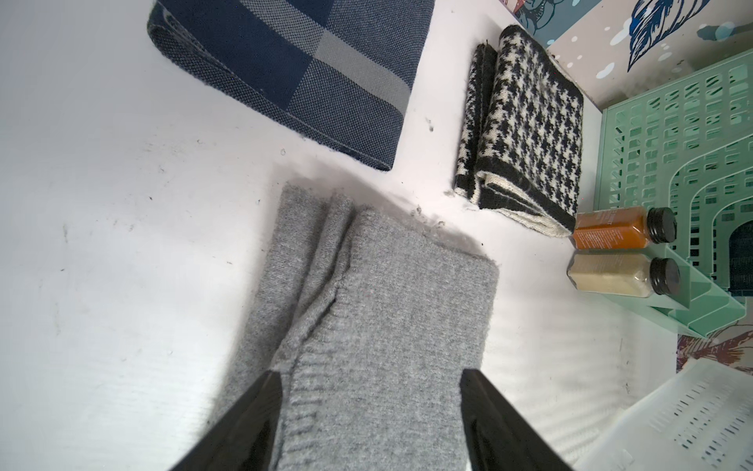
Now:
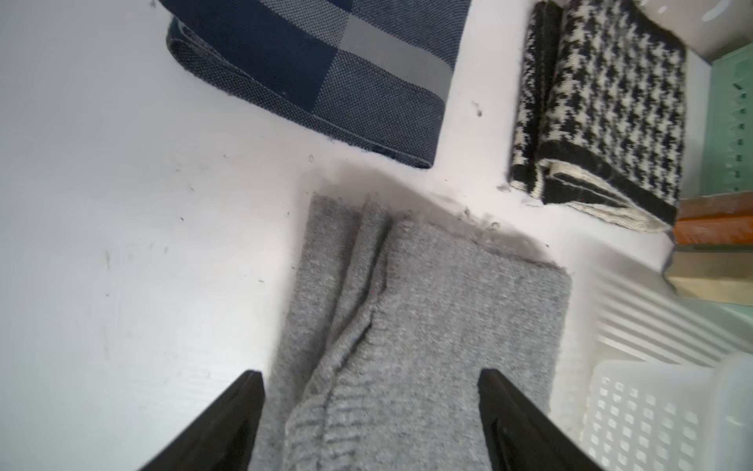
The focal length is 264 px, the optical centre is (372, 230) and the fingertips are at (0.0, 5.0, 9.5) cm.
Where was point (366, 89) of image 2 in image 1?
[337, 96]
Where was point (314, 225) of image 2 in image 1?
[285, 211]
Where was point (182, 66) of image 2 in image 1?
[160, 52]
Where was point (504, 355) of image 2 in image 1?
[445, 330]
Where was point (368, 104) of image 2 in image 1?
[337, 109]
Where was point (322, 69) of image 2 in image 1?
[297, 73]
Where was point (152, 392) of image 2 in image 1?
[109, 370]
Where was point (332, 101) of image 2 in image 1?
[306, 102]
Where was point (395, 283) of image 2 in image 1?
[358, 264]
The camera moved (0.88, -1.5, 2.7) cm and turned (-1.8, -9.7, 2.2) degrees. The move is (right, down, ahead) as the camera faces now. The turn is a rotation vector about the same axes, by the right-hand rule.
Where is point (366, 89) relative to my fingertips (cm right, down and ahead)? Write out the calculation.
In image 1: (337, 96)
Lens distortion: small
Corrected for the turn = (337, 96) rotated by (1.8, 9.7, -2.2) degrees = (376, 87)
Shift in x = 376 − 366 = 10 px
Pixels from centre = 376 − 372 = 4 px
Depth = (focal length × move right − pixels from centre × move ahead) ÷ shift = (264 × 0.88 − 4 × 2.7) ÷ 10 = (232.32 − 10.8) ÷ 10 = 221.52 ÷ 10 = 22.2 cm
Right of the camera ≈ -0.5 cm
Down from the camera ≈ -11.0 cm
Offset = (right, down, depth) − fingertips = (-0.5, -11.0, 22.2) − (0.0, 5.0, 9.5) = (-0.5, -16.0, 12.7) cm
Between the fingers? no
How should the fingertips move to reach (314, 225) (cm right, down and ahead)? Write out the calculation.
In image 1: (285, 211)
Lens distortion: small, but non-square pixels can throw off triangulation
Estimated depth ≈ 19.2 cm
Right of the camera = (x − centre x) × depth ÷ focal length = (314 − 372) × 19.2 ÷ 264 = -4.2 cm
Down from the camera = (y − centre y) × depth ÷ focal length = (225 − 230) × 19.2 ÷ 264 = -0.4 cm
Offset = (right, down, depth) − fingertips = (-4.2, -0.4, 19.2) − (0.0, 5.0, 9.5) = (-4.2, -5.4, 9.7) cm
Between the fingers? no
